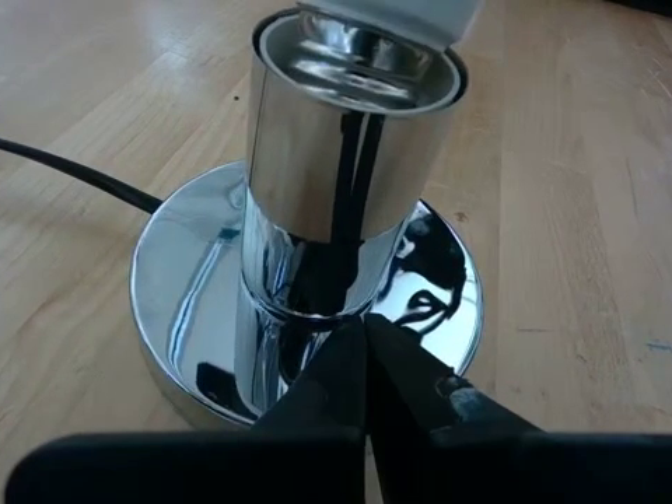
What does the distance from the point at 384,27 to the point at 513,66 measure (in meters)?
0.243

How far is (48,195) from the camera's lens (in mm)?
170

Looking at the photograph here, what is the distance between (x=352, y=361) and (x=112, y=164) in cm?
15.4

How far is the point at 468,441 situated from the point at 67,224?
163 mm

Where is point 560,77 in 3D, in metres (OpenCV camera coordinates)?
(0.139, -0.108, 0.284)

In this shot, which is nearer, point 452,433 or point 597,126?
point 452,433

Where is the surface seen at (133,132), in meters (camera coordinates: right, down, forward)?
(-0.091, -0.054, 0.200)

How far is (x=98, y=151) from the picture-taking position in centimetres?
18.9

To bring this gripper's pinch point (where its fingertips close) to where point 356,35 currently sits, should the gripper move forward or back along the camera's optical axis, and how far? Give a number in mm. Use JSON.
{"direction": "back", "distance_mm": 32}

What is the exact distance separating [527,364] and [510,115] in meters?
0.151

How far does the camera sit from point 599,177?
226mm

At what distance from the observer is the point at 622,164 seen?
0.772ft

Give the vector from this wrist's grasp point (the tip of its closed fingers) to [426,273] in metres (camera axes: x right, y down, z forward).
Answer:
(0.020, -0.014, 0.027)

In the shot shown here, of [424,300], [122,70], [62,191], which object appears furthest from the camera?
[122,70]

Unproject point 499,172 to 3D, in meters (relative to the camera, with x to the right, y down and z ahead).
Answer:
(0.077, -0.037, 0.216)

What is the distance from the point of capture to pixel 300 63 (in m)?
0.077

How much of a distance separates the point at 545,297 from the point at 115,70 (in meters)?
0.227

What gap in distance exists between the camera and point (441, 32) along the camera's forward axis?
0.256ft

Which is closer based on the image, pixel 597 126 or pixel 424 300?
pixel 424 300

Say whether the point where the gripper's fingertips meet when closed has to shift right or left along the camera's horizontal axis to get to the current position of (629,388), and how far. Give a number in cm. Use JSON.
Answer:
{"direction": "right", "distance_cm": 9.1}

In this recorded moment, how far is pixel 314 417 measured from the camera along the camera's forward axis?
0.196 feet

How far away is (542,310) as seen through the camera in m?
0.168

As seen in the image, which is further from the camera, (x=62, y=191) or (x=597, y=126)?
(x=597, y=126)

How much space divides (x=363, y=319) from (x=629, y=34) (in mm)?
369

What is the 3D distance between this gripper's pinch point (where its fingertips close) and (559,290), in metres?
0.103

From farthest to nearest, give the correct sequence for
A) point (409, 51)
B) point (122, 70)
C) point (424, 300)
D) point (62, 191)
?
1. point (122, 70)
2. point (62, 191)
3. point (424, 300)
4. point (409, 51)

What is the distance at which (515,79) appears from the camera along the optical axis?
0.274m
